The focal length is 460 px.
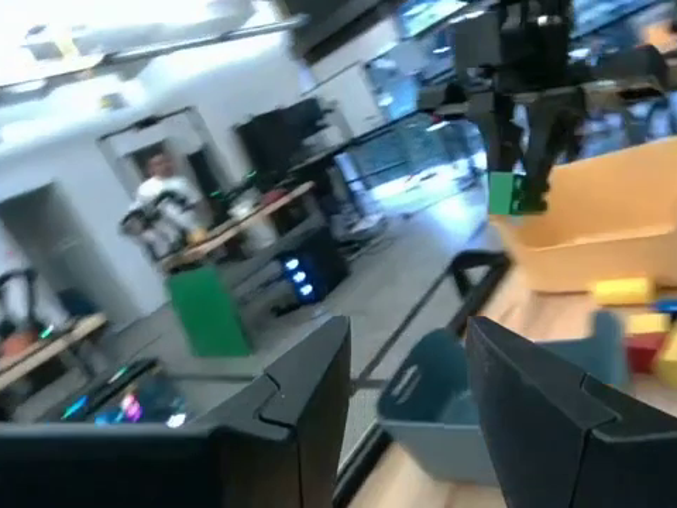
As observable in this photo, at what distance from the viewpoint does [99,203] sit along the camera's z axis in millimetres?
5256

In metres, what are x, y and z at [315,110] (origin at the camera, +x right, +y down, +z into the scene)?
(-0.236, -1.504, 4.838)

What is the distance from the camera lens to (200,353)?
4.038 meters

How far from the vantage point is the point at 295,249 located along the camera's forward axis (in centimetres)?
388.2

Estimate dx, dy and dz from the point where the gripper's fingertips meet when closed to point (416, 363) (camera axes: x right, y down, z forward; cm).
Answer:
(6.4, 9.4, 36.2)

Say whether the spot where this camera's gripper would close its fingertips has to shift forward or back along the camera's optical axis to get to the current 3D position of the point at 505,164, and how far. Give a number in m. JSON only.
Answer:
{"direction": "forward", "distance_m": 0.244}

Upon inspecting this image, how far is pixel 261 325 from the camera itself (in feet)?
13.573

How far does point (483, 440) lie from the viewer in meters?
0.329

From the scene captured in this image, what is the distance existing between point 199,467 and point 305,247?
3.892 m

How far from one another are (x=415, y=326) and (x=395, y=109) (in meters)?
3.378

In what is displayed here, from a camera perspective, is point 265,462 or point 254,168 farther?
point 254,168

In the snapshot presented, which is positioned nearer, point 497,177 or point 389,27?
point 497,177

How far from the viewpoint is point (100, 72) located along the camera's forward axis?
5.069 m

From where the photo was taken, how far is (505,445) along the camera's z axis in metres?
0.079

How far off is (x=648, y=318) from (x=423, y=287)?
9.101ft

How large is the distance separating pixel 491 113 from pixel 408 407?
28.0 centimetres

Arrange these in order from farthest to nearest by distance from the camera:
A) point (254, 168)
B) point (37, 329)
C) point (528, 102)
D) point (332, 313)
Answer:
point (254, 168) > point (332, 313) > point (37, 329) > point (528, 102)

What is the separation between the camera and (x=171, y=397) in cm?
275.4

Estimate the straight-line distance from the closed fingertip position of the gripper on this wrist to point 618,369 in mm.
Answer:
290

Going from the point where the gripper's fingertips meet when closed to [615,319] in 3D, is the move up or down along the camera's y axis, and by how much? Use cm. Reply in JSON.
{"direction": "down", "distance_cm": 3.4}

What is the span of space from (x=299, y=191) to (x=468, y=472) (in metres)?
4.010

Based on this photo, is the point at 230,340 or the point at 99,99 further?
the point at 99,99

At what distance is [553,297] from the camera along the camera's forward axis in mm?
587

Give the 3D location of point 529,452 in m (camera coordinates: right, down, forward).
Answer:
(0.030, 0.031, 0.070)

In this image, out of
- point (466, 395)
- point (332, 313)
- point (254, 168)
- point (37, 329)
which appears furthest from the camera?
point (254, 168)

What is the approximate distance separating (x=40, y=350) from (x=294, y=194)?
7.732 feet

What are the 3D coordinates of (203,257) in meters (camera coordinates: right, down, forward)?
(-1.056, 0.029, 3.682)
